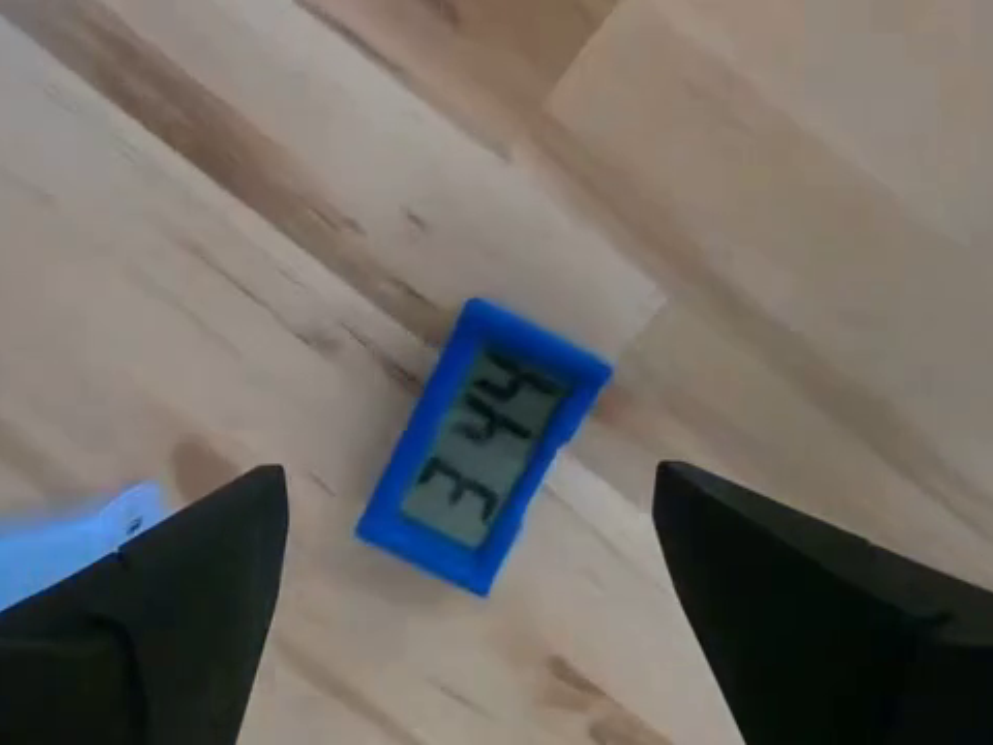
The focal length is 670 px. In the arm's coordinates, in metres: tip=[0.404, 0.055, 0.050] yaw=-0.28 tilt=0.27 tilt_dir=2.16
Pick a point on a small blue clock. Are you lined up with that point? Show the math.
Small blue clock: at (485, 450)
Going straight down, the gripper lands at: (506, 419)
Offset right in the picture ≈ -0.005 m
Offset up in the picture ≈ -0.008 m
Picture right, in the arm's axes = (cos(yaw), sin(yaw)) = (cos(-0.28), sin(-0.28)) = (0.961, -0.276)
Picture up, in the arm's axes = (-sin(yaw), cos(yaw)) = (0.276, 0.961)
Move = offset right · picture right + offset up · picture up = -0.005 · (0.961, -0.276) + (-0.008) · (0.276, 0.961) = (-0.007, -0.006) m
Goal = tip + move = (0.404, 0.055) + (-0.007, -0.006) = (0.397, 0.049) m
Length of the move = √((-0.007)² + (-0.006)²) = 0.009 m
Lined up (within 0.02 m)? 0.009 < 0.02, so yes
